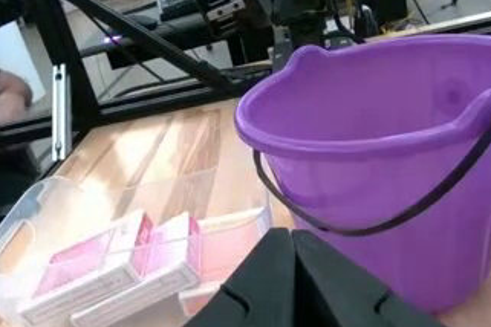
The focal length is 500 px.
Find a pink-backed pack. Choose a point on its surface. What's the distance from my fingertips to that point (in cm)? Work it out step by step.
Where the fingertips would meet: at (292, 248), depth ≈ 10.9 cm
Pink-backed pack: at (89, 271), depth ≈ 33.2 cm
Forward = object depth - fingertip depth = 33.2 - 10.9 = 22.3 cm
Right of the fingertips ≈ -11.4 cm
Down from the fingertips ≈ 5.3 cm
Straight-line distance = √(forward² + right² + down²) = √(22.3² + (-11.4)² + 5.3²) = 25.6 cm
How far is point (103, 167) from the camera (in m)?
0.602
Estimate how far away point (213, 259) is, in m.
0.352
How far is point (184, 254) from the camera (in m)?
0.337
